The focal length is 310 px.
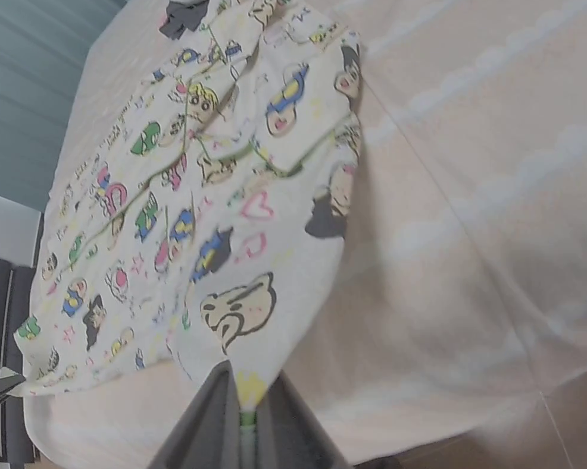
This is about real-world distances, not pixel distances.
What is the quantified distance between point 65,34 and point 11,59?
343mm

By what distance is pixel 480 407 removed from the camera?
0.527 feet

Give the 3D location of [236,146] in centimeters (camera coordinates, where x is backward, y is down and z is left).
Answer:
(-25.6, -7.6, 4.8)

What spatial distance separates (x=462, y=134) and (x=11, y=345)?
2091mm

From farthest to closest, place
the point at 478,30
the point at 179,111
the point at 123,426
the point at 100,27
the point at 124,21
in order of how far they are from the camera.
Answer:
the point at 100,27, the point at 124,21, the point at 179,111, the point at 123,426, the point at 478,30

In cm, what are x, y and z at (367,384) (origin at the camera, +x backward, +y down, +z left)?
(-17.0, 8.6, -4.4)

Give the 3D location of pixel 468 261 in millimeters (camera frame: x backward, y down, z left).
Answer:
(-158, 16, -94)

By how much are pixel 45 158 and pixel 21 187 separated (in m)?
0.32

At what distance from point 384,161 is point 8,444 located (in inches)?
75.59

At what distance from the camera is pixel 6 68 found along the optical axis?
3.281ft

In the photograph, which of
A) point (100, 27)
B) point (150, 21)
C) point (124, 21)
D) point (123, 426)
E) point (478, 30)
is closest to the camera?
point (478, 30)

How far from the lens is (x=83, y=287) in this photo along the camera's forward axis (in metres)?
0.34

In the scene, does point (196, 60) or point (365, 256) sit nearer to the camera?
point (365, 256)

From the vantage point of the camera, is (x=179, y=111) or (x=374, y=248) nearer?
(x=374, y=248)

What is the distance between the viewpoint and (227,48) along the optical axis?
0.966 feet

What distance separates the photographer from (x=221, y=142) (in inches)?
10.79

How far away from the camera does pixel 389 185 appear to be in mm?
191

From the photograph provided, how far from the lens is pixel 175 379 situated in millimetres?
232

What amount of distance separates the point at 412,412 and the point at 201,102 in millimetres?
315

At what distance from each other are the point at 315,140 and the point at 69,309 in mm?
391

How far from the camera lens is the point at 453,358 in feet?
0.50

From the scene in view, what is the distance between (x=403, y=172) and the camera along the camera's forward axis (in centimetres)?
18.9

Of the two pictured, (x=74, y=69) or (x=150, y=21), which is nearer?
(x=150, y=21)
